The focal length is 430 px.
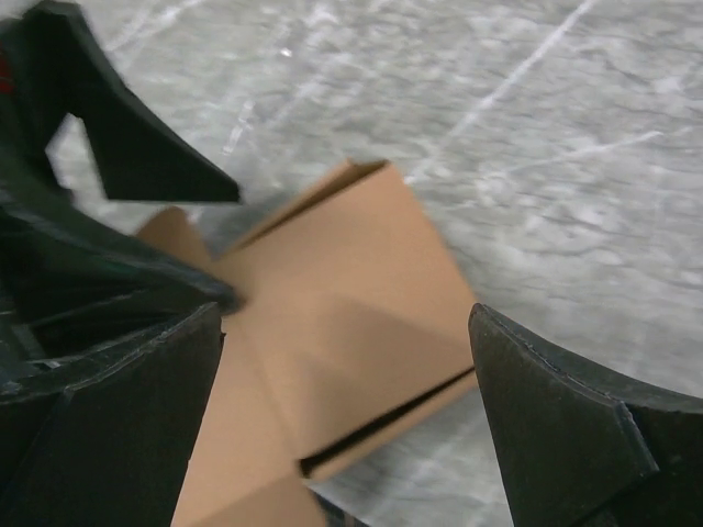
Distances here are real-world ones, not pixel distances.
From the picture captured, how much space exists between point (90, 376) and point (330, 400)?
11.7cm

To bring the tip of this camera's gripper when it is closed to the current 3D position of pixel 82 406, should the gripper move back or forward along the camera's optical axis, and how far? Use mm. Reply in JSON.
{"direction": "back", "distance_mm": 74}

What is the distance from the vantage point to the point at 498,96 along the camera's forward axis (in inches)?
10.41

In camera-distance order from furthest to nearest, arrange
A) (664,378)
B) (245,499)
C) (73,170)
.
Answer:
(73,170), (664,378), (245,499)

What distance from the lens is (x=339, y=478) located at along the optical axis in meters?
0.25

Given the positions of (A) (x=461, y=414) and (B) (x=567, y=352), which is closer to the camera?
(B) (x=567, y=352)

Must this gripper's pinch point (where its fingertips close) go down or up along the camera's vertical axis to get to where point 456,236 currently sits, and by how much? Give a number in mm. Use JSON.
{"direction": "up", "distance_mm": 33}

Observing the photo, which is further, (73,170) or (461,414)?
(73,170)

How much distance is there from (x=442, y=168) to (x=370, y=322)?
0.12 m

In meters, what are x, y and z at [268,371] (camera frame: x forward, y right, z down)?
(0.194, -0.041, 0.050)

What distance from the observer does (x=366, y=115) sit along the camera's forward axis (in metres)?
0.29

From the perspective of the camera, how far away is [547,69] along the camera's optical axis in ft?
0.85

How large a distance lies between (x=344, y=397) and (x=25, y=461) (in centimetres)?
13.3

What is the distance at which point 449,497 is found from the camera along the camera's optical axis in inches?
9.06

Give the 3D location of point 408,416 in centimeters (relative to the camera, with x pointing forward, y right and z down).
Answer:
(18.4, 2.1, 6.6)

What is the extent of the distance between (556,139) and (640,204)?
58mm

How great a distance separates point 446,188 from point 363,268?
0.09 m

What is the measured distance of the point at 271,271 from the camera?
0.675 feet

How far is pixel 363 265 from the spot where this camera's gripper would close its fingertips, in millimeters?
53

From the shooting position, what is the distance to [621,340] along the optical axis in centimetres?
22.2

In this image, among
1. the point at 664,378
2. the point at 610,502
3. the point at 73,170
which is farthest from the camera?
the point at 73,170

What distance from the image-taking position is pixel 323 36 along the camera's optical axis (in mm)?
308

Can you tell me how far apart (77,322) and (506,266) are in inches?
8.33

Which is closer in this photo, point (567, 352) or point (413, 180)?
point (567, 352)

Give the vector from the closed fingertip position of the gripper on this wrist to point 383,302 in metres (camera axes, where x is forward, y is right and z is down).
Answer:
(0.044, 0.016, 0.000)

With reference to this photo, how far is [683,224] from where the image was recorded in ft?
0.73

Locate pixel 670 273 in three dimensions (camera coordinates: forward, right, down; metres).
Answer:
(0.221, 0.161, 0.007)
